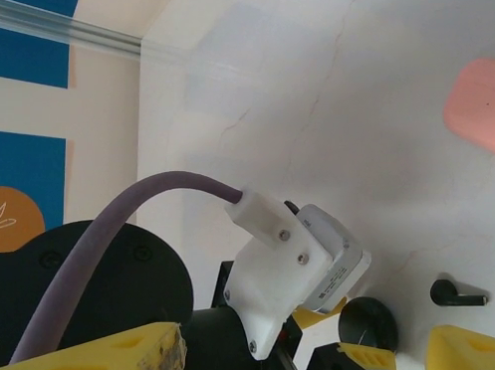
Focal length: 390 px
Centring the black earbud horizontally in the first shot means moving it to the left.
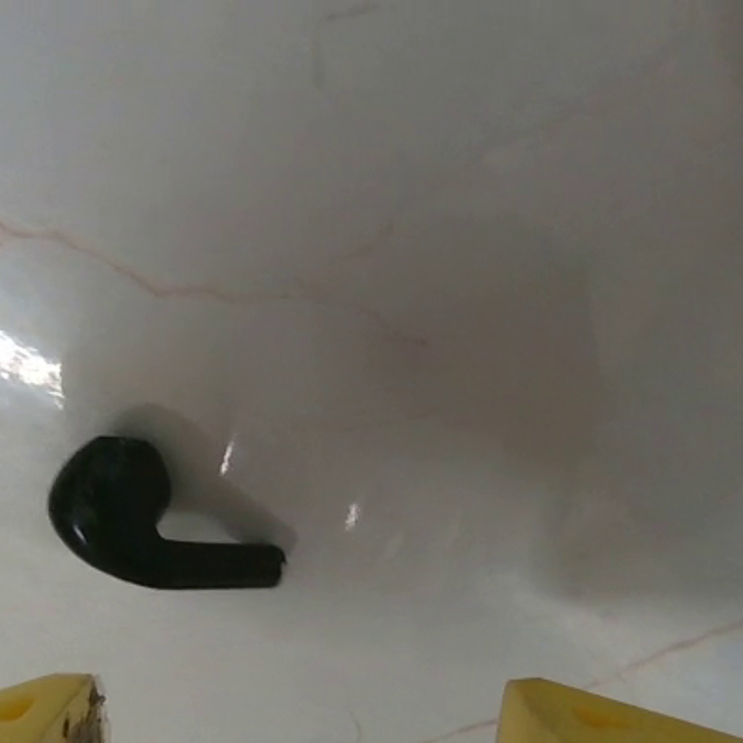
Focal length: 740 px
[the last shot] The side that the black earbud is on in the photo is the left.
